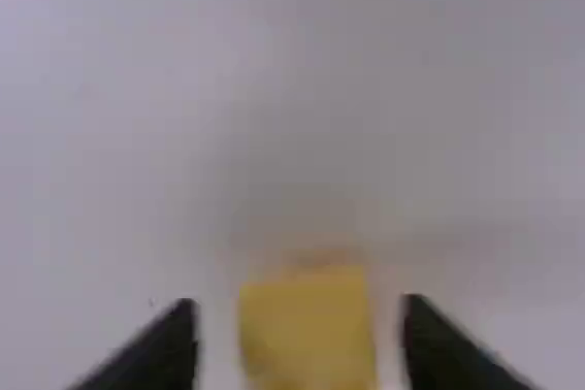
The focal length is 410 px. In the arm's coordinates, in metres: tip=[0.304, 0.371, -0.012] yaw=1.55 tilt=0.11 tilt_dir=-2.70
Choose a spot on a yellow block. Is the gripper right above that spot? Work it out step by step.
Yellow block: pixel (307, 326)
Where the gripper would land: (301, 319)
Offset right in the picture ≈ 0.002 m
Offset up in the picture ≈ 0.002 m
Picture right, in the arm's axes = (cos(yaw), sin(yaw)) = (cos(1.55), sin(1.55)) = (0.021, 1.000)
Picture up, in the arm's axes = (-sin(yaw), cos(yaw)) = (-1.000, 0.021)
Move = offset right · picture right + offset up · picture up = 0.002 · (0.021, 1.000) + 0.002 · (-1.000, 0.021) = (-0.002, 0.002) m
New position = tip + move = (0.304, 0.371) + (-0.002, 0.002) = (0.302, 0.373) m
Distance to move = √((-0.002)² + 0.002²) = 0.003 m
Lined up (within 0.02 m)? 0.003 < 0.02, so yes
